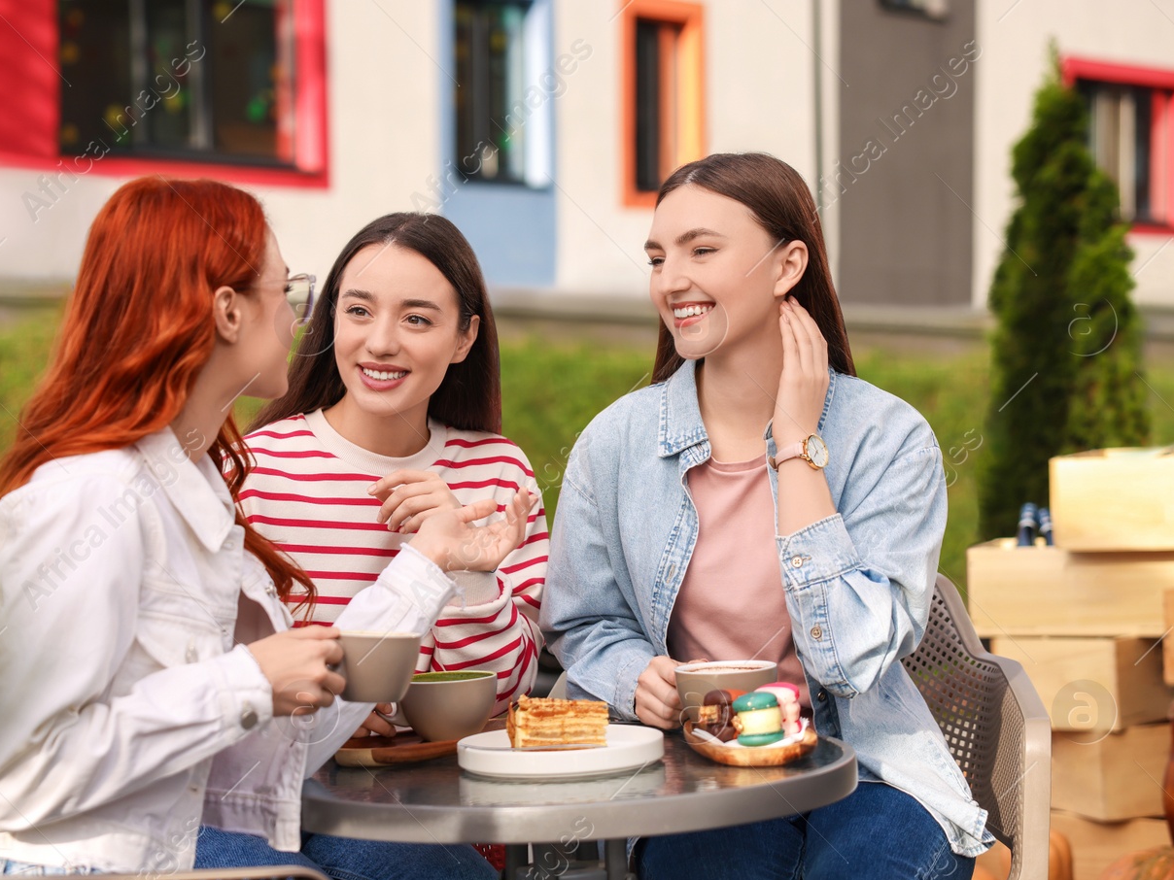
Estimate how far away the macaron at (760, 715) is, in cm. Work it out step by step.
Endpoints: (757, 691), (757, 746)
Real size ≈ 7.2 cm
Size in pixels = 746 - 691 = 55 px
Focal length ≈ 1520 px
Distance = focal length × real size / size in pixels = 1520 × 7.2 / 55 = 199.0 cm
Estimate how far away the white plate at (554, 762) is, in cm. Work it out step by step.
Endpoints: (457, 756), (663, 744)
Real size ≈ 26.7 cm
Size in pixels = √((663 - 457)² + (756 - 744)²) = 206 px
Distance = focal length × real size / size in pixels = 1520 × 26.7 / 206 = 197.0 cm
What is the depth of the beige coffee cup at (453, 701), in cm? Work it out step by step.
Endpoints: (399, 702), (495, 701)
Real size ≈ 13.6 cm
Size in pixels = √((495 - 399)² + (702 - 701)²) = 96 px
Distance = focal length × real size / size in pixels = 1520 × 13.6 / 96 = 215.3 cm
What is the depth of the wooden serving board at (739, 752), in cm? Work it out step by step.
Endpoints: (685, 741), (818, 741)
Real size ≈ 17.4 cm
Size in pixels = 818 - 685 = 133 px
Distance = focal length × real size / size in pixels = 1520 × 17.4 / 133 = 198.9 cm
